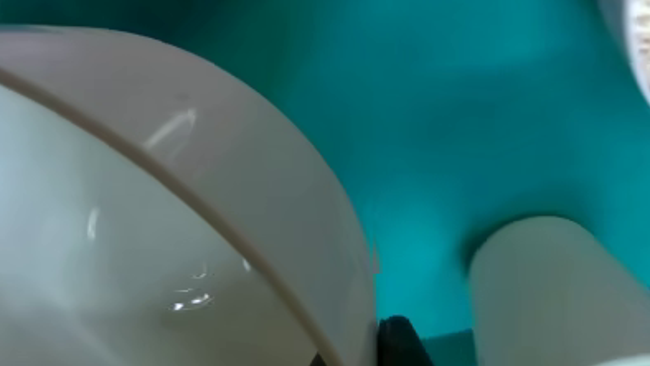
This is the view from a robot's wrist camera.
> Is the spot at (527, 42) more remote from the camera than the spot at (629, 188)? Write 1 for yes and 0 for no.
0
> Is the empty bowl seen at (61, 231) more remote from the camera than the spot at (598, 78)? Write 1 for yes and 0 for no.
0
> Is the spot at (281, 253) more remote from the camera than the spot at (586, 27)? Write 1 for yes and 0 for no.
0
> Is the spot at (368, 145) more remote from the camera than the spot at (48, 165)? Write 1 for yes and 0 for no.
1
